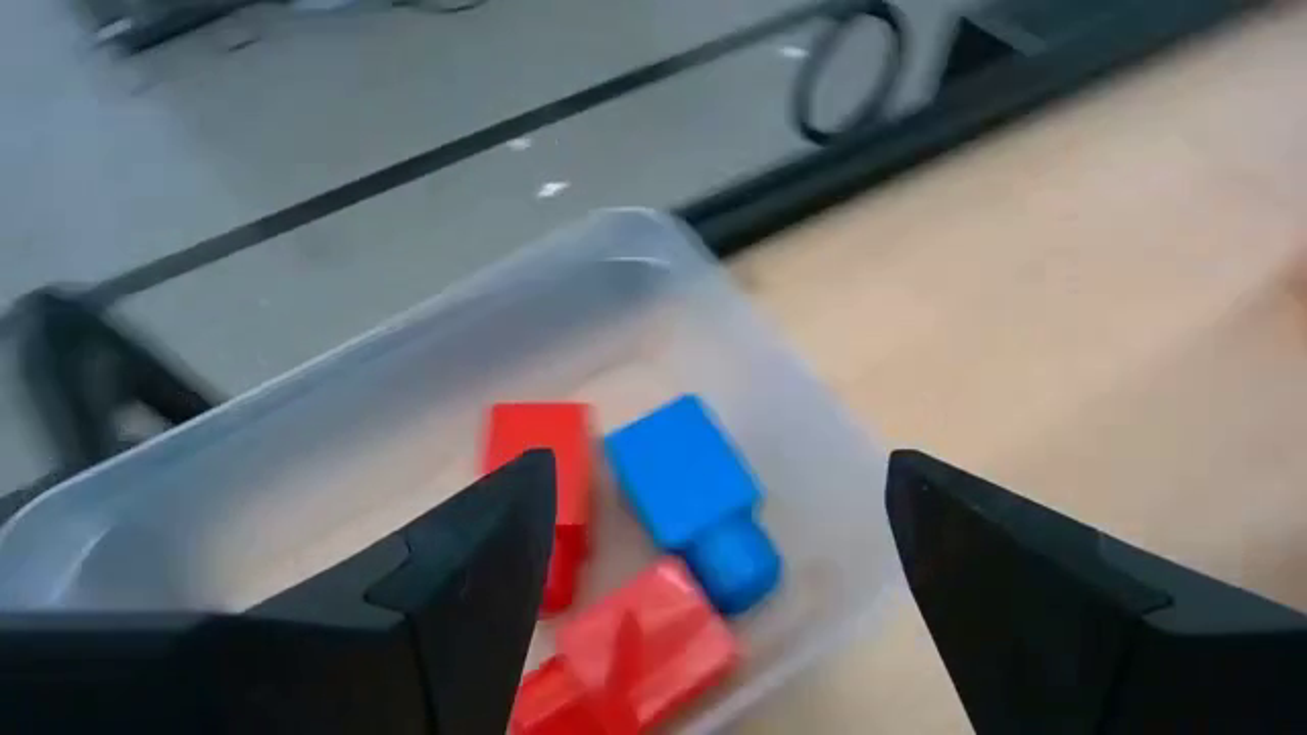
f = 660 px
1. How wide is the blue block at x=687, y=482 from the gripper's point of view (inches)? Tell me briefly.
About 1.2 in across.
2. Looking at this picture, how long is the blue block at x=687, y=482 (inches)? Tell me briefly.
My estimate is 2.3 in.
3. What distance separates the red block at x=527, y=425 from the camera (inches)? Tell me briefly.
Around 7.4 in.
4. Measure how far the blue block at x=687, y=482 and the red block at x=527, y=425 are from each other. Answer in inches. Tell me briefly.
My estimate is 1.9 in.
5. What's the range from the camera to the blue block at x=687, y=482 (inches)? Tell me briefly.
Roughly 7.1 in from the viewpoint.
